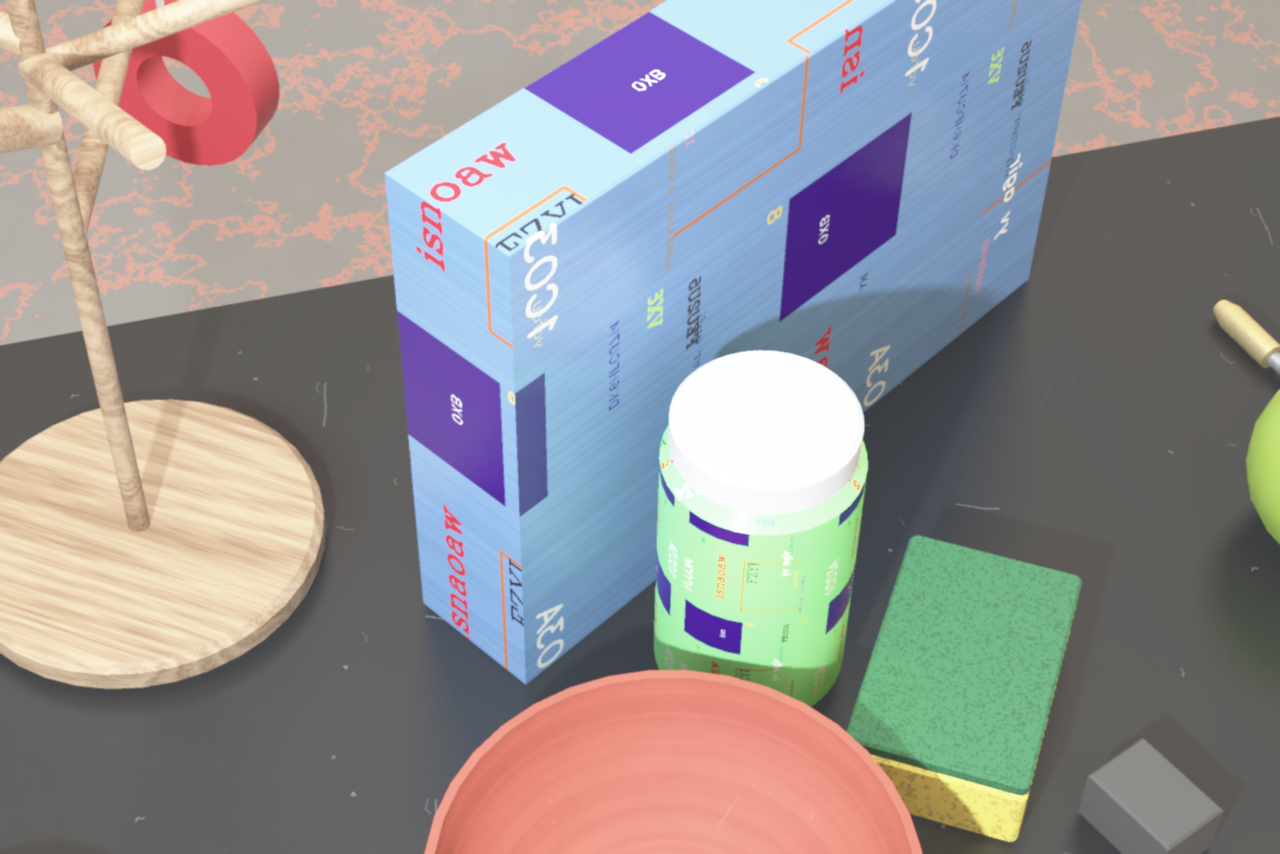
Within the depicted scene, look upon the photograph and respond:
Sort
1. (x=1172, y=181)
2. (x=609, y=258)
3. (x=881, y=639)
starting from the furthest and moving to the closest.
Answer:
(x=1172, y=181), (x=881, y=639), (x=609, y=258)

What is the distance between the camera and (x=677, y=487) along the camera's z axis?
70.5 centimetres

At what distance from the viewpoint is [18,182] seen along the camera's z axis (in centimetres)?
221.6

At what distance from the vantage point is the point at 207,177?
2.23m

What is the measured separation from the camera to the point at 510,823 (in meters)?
0.71

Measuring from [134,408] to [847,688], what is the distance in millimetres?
299

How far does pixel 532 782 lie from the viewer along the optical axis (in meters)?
0.72

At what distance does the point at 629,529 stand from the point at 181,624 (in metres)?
0.16

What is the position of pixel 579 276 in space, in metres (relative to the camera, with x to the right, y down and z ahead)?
(-0.018, -0.046, 0.669)

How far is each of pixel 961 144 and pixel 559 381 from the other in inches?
8.43

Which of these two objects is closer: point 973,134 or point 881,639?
point 881,639

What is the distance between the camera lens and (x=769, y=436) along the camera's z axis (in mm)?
696

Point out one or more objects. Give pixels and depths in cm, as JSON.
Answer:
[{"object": "box", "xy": [689, 256], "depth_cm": 71.2}, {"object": "block", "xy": [1149, 805], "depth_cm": 72.3}]

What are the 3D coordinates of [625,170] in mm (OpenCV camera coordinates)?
(-4, -78, 661)

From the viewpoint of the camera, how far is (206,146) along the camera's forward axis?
84.8cm

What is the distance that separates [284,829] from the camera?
74.0 cm

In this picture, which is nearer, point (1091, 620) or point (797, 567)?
point (797, 567)

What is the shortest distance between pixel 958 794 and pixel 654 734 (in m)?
0.10
